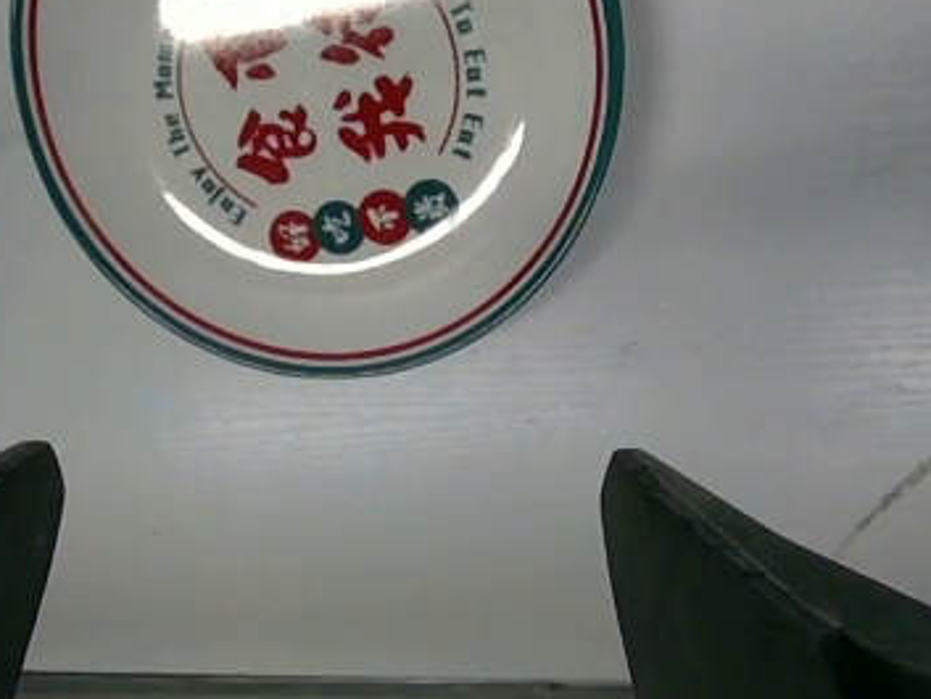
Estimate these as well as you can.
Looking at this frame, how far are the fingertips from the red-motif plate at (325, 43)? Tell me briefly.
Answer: Close to 18.0 centimetres.
